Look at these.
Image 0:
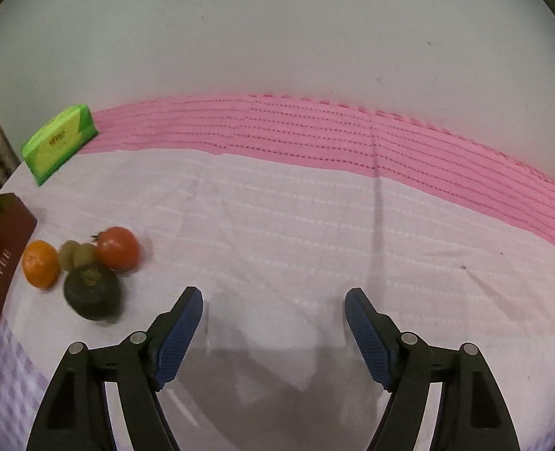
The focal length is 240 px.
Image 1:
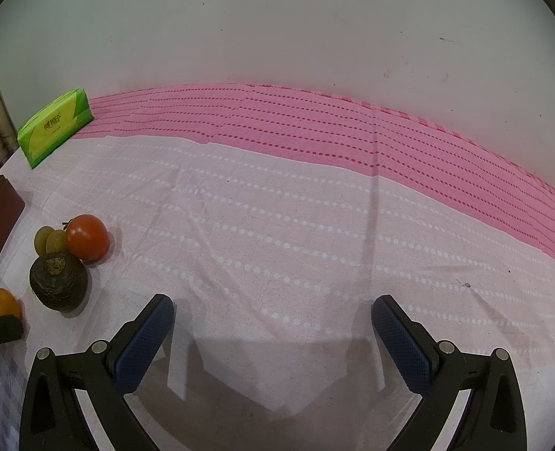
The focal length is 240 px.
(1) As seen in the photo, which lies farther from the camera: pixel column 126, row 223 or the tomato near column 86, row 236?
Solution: pixel column 126, row 223
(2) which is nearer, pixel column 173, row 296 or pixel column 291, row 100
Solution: pixel column 173, row 296
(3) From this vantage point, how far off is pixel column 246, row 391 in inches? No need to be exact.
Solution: 3 inches
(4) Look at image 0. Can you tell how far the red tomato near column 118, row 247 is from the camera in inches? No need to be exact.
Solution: 5 inches
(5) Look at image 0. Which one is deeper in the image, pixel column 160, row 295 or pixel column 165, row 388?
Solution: pixel column 160, row 295
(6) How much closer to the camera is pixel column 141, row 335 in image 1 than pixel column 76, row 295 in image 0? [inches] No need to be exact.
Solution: 1 inch
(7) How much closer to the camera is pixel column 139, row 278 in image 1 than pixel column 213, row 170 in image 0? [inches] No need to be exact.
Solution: 3 inches
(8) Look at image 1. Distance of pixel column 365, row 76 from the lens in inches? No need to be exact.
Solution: 9 inches
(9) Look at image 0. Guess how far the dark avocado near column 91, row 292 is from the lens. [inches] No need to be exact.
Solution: 4 inches
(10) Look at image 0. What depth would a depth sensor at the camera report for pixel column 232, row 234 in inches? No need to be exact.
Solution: 6 inches
